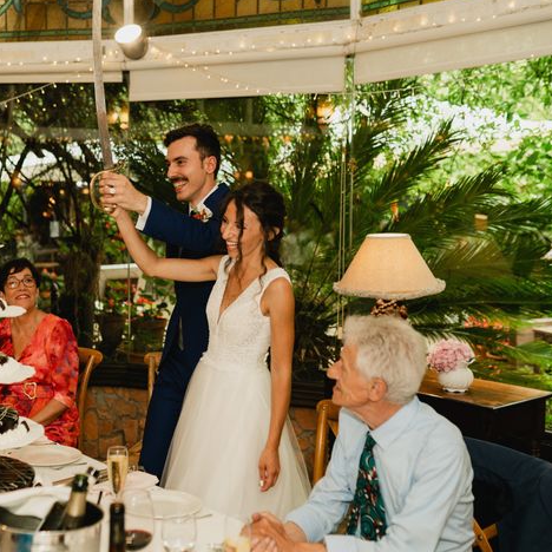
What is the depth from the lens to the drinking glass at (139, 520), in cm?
182.8
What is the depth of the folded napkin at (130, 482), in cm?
232.2
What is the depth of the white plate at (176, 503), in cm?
216.9
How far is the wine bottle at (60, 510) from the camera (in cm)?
151.3
